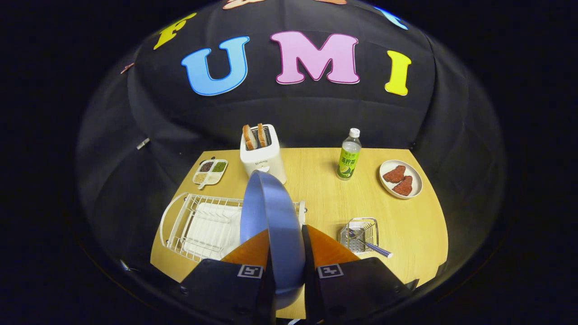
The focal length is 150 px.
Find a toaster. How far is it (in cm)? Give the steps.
Position in the image: (262, 159)
Edges: (241, 161), (280, 152)
Size in pixels = √((280 - 241)² + (161 - 152)²) = 40 px
Real size ≈ 11.1 cm
Distance = focal length · real size / size in pixels = 150 · 11.1 / 40 = 41.6 cm
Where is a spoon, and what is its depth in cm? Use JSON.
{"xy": [352, 237], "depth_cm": 32.1}
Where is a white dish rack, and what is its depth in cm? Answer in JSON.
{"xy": [205, 230], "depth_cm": 38.2}
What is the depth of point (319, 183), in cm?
50.5
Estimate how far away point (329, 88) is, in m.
0.520
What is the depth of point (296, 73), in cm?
47.3
